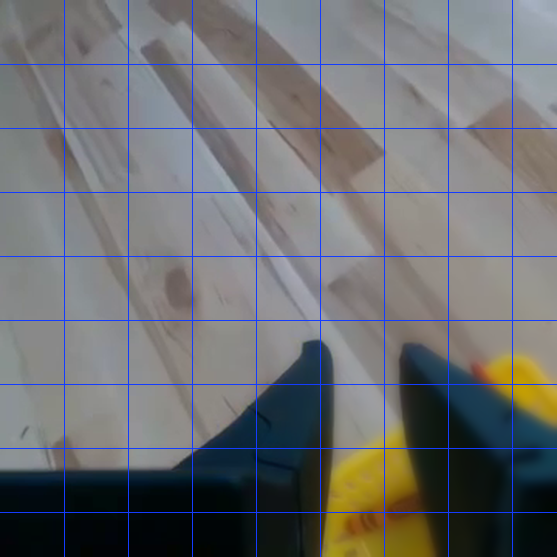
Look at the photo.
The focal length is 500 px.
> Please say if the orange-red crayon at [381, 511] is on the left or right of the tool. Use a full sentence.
Aligning the TCP with the orange-red crayon at [381, 511] requires a shift to the right.
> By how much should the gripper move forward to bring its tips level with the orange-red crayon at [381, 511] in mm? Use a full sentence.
The remaining forward travel before the fingers are even with the orange-red crayon at [381, 511] is 76 mm.
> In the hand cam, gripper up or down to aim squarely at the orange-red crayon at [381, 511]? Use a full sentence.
Seen from the hand camera, aiming at the orange-red crayon at [381, 511] calls for a shift down.
